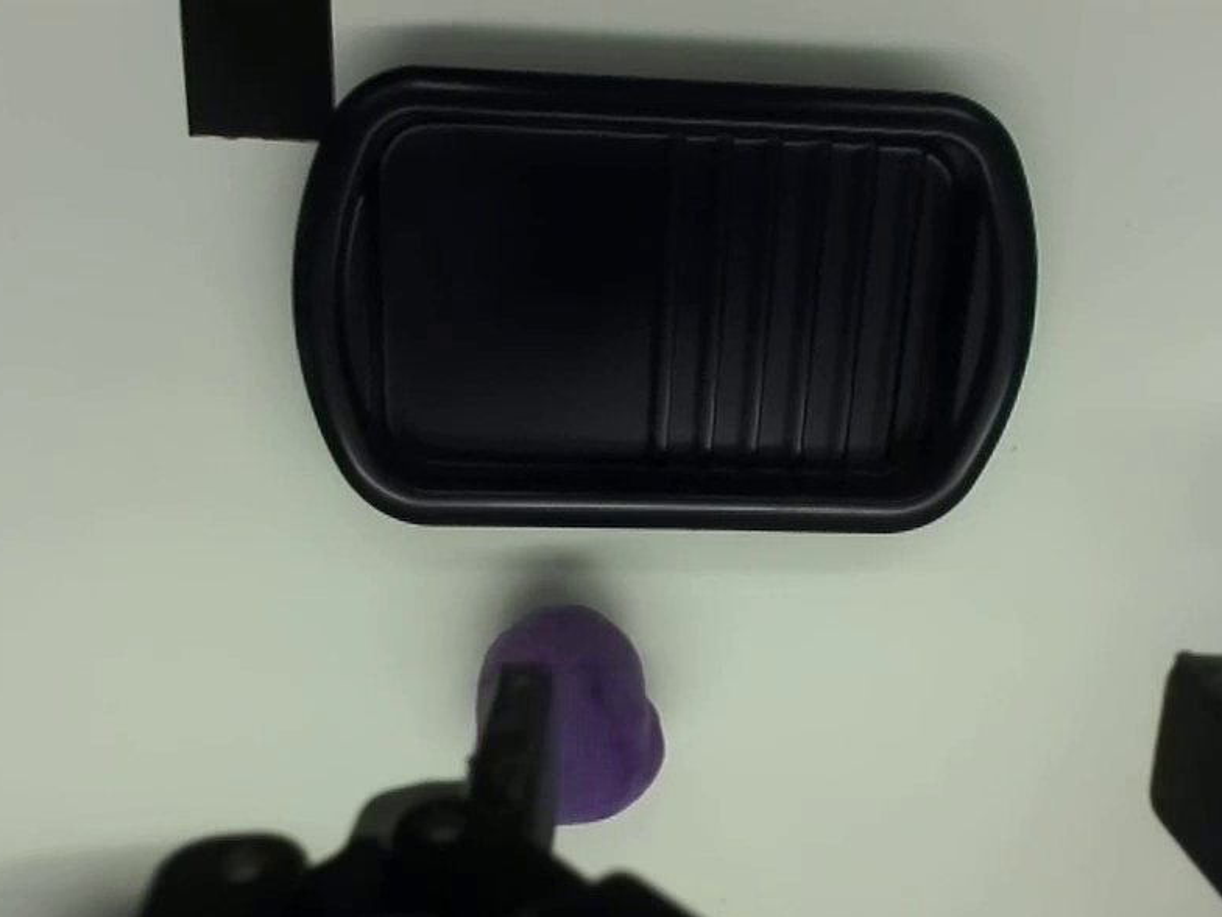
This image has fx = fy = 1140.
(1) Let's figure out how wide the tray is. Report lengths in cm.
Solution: 15.3
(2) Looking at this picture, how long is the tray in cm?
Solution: 25.4
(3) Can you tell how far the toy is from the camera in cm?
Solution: 40.0
